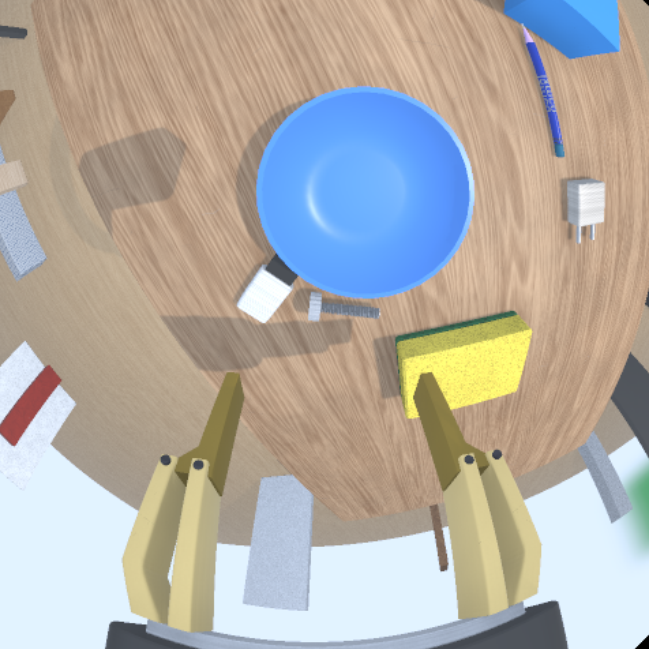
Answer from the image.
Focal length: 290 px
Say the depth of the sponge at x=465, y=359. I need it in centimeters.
approximately 18.9 cm
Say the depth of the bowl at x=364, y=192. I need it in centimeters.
approximately 15.3 cm
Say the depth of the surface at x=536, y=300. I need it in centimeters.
approximately 19.5 cm
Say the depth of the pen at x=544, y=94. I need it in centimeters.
approximately 10.3 cm
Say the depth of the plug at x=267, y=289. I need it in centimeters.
approximately 18.2 cm
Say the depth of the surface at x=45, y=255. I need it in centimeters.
approximately 99.4 cm
